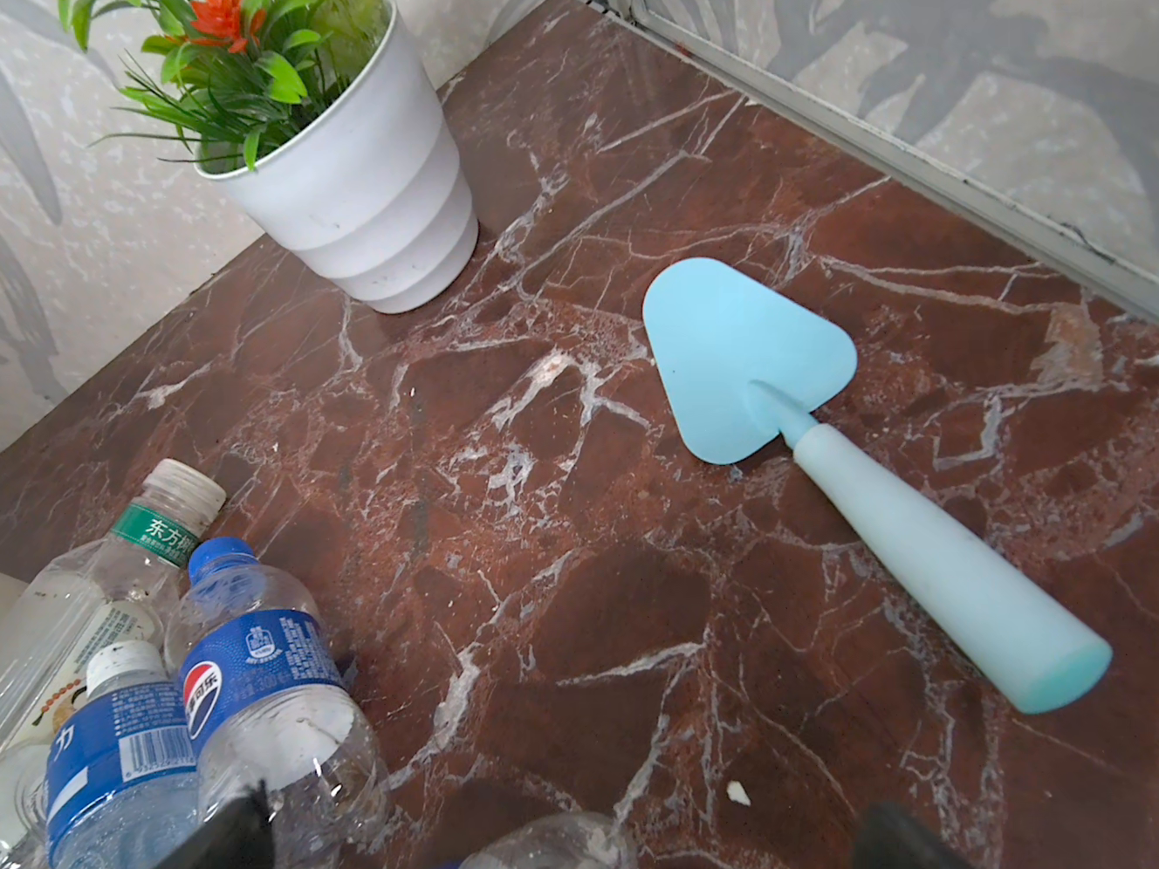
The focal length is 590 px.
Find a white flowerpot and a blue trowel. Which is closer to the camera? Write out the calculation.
White flowerpot: pixel (358, 193), depth ≈ 29.2 cm
Blue trowel: pixel (753, 360), depth ≈ 24.4 cm
Depths: 24.4 < 29.2
Closer to the camera: blue trowel
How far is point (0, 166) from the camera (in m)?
0.435
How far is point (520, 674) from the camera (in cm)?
23.8
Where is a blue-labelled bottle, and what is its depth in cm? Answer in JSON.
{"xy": [119, 767], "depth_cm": 22.4}
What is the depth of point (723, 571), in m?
0.222
